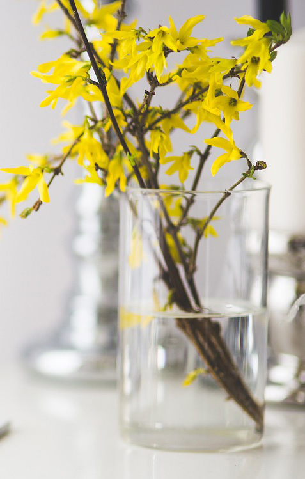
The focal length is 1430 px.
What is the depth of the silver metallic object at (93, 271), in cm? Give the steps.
Opposite edges: (83, 184), (77, 381)
True size ~ 16.4 cm
Apparent size = sqrt((83 - 77)**2 + (381 - 184)**2) = 197 px
Depth = focal length * true size / apparent size = 1430 * 16.4 / 197 = 119.0 cm
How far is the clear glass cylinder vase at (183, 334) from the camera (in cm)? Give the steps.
Opposite edges: (193, 191), (190, 450)
True size ~ 17.5 cm
Apparent size = sqrt((193 - 190)**2 + (450 - 191)**2) = 259 px
Depth = focal length * true size / apparent size = 1430 * 17.5 / 259 = 96.6 cm
